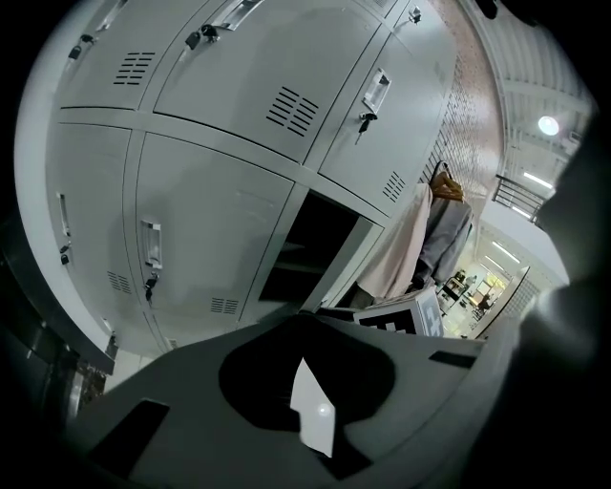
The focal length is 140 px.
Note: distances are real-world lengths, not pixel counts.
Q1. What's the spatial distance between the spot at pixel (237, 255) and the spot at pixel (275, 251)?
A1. 3.1 inches

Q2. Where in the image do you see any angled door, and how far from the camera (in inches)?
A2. (350, 268), 16.6 inches

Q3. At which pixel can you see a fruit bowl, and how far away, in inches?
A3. No fruit bowl in view

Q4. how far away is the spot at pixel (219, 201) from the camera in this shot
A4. 8.5 inches

